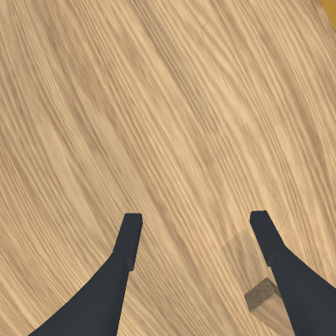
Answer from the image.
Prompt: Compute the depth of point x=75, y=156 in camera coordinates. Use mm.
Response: 171 mm or so.

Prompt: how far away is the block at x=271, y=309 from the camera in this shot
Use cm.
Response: The block at x=271, y=309 sits about 16 cm away.

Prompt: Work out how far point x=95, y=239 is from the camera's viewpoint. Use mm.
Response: Somewhere near 182 mm.

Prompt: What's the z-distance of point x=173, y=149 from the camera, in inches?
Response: Around 7 in.

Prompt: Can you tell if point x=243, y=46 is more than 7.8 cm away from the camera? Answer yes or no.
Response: Yes

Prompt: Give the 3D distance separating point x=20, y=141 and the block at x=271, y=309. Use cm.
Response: Roughly 22 cm in a straight line.

